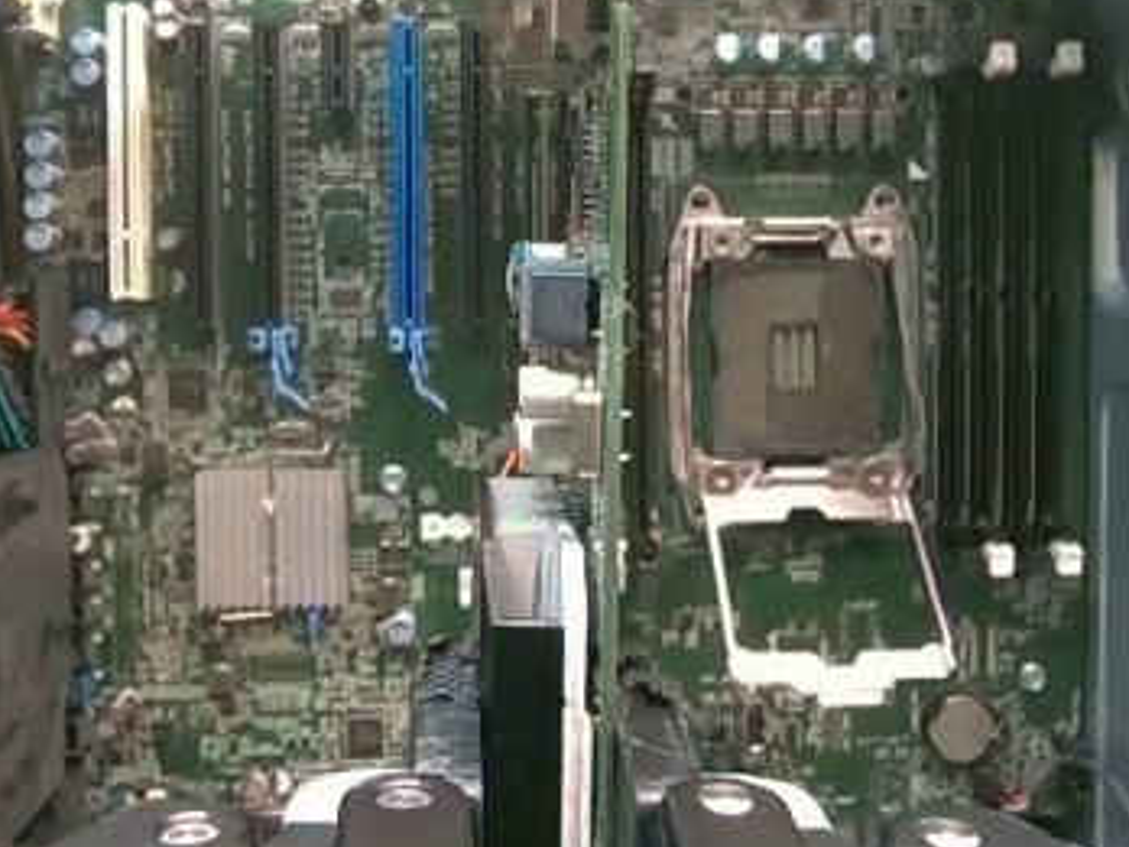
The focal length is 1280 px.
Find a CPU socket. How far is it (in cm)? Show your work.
Location: (793, 309)
Opposite edges: (783, 218), (823, 703)
Size in the image = sqrt((823 - 783)**2 + (703 - 218)**2) = 487 px
Actual size ~ 14.0 cm
Distance from the camera = focal length * actual size / size in the image = 1280 * 14.0 / 487 = 36.8 cm
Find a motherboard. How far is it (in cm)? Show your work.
Location: (326, 212)
Opposite edges: (76, 369), (1080, 304)
Size in the image = sqrt((1080 - 76)**2 + (369 - 304)**2) = 1006 px
Actual size ~ 30.4 cm
Distance from the camera = focal length * actual size / size in the image = 1280 * 30.4 / 1006 = 38.7 cm
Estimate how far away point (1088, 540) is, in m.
0.386
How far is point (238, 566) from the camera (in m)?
0.381
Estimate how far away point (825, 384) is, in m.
0.386
